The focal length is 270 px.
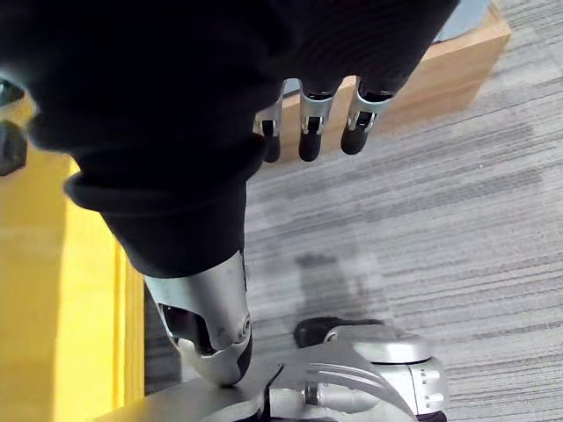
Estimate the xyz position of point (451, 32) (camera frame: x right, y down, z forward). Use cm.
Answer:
(29.4, -31.3, 43.3)

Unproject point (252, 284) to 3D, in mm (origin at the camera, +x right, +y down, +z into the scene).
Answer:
(-54, 155, 647)

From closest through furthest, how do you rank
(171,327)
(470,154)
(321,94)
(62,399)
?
(171,327) → (321,94) → (62,399) → (470,154)

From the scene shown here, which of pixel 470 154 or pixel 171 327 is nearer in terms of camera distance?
pixel 171 327

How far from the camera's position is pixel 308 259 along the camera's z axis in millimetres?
621

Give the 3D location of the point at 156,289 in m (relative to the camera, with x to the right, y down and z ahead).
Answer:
(-0.028, 0.016, 0.062)

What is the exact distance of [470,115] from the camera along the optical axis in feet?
1.949

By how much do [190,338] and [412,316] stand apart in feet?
1.884

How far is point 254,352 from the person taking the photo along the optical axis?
1.988 feet

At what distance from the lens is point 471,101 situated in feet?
1.896

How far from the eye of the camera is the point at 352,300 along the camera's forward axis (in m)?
0.571

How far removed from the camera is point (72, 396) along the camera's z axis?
1.456 feet

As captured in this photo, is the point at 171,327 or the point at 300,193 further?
the point at 300,193

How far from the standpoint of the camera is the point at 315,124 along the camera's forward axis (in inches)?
6.76

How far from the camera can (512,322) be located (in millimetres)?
483

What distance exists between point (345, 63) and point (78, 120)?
0.211 ft

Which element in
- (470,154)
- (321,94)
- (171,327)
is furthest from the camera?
(470,154)

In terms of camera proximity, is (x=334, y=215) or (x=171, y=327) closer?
(x=171, y=327)

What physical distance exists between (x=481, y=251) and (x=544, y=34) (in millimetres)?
541

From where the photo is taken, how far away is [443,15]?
0.065 metres

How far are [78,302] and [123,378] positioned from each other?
0.167m

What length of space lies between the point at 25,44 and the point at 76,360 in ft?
1.937

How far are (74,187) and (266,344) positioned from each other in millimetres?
619
